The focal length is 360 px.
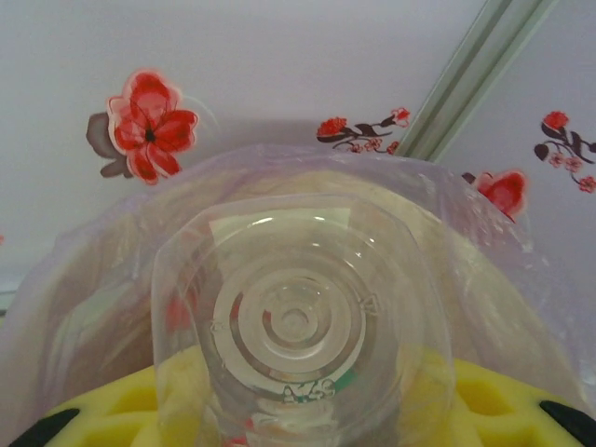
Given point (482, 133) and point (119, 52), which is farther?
point (482, 133)

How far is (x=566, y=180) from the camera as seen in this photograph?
28.4 cm

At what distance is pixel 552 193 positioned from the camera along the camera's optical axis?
0.968ft

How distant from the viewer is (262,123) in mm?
337

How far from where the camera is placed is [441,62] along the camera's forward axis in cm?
33.9

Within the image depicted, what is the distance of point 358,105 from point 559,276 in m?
0.230

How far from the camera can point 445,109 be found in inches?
14.19

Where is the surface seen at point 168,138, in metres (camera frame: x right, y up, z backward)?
(-0.117, 0.076, -0.319)

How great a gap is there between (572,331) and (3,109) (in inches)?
18.20

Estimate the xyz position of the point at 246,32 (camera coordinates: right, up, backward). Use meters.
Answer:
(-0.040, 0.141, -0.264)

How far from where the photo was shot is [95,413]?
0.199 feet

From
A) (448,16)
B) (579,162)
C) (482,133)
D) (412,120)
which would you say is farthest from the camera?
(412,120)

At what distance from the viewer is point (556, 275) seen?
0.298 meters

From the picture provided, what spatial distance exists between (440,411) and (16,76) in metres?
0.313

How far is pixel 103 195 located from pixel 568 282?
419 mm

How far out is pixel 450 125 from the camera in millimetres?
368

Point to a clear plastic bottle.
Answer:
(298,317)

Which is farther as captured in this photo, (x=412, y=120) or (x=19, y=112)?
(x=412, y=120)
